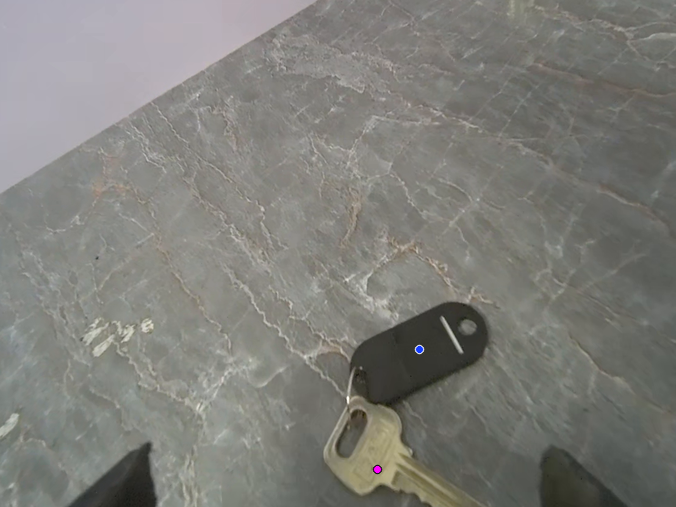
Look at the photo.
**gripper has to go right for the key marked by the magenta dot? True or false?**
true

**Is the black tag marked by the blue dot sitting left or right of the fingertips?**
right

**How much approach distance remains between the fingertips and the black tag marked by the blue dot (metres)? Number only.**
0.048

